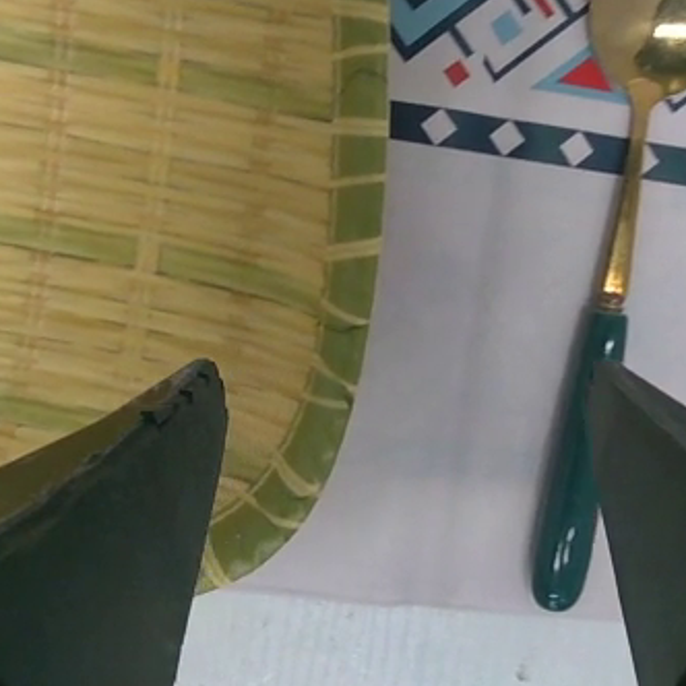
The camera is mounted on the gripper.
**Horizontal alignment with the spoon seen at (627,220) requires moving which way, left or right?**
Right

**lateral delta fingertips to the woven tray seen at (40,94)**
Left by 0.089m

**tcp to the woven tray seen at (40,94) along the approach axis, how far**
0.076m

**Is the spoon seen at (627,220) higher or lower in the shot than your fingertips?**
Higher

